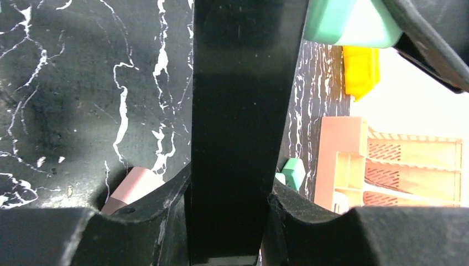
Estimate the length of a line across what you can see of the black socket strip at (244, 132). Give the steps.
Actual size ≈ 3.2 cm
Opposite edges: (192, 131), (282, 134)
Size in the image = √((282 - 192)² + (134 - 131)²) = 90 px
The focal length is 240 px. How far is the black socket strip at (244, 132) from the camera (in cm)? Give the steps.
Depth = focal length · actual size / size in the image = 240 · 3.2 / 90 = 8.5 cm
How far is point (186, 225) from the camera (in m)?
0.101
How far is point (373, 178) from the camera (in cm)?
73.0
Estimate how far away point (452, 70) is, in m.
0.105
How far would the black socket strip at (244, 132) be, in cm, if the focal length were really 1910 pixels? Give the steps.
Depth = focal length · actual size / size in the image = 1910 · 3.2 / 90 = 67.9 cm
